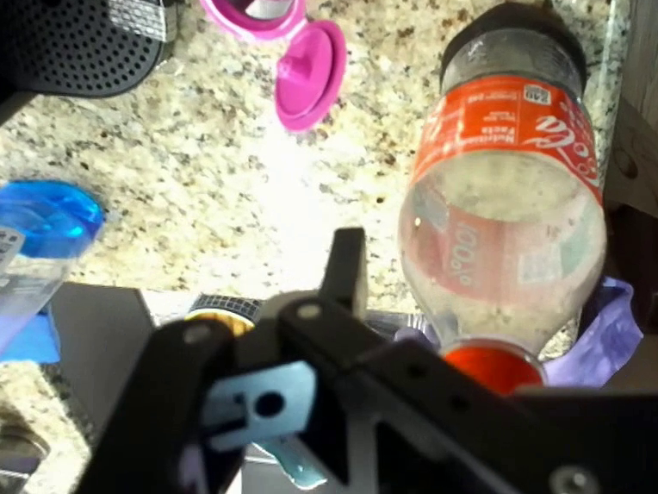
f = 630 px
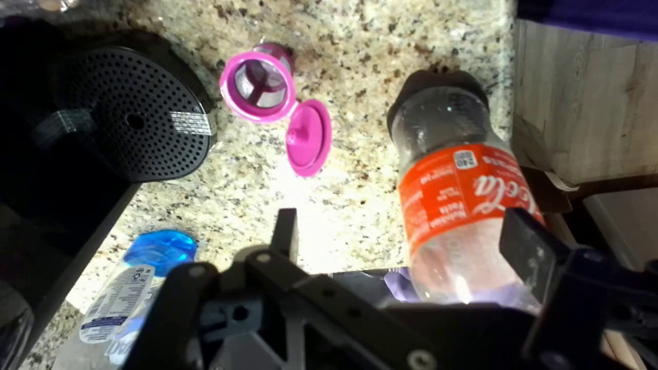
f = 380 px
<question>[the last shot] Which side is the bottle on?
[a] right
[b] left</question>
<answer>b</answer>
